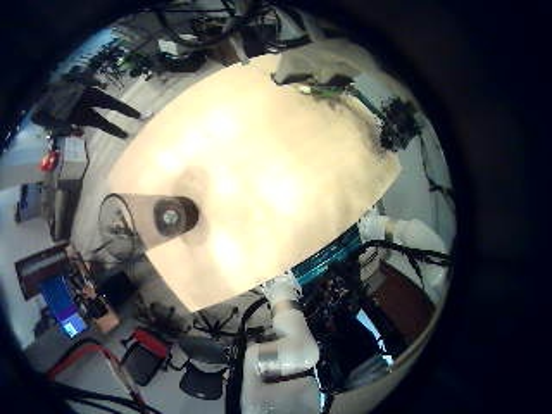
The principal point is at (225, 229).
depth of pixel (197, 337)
~92.6 cm
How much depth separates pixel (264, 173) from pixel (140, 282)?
~119.0 cm
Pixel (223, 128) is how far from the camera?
~34.2 cm
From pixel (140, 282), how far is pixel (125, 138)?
~190.5 cm
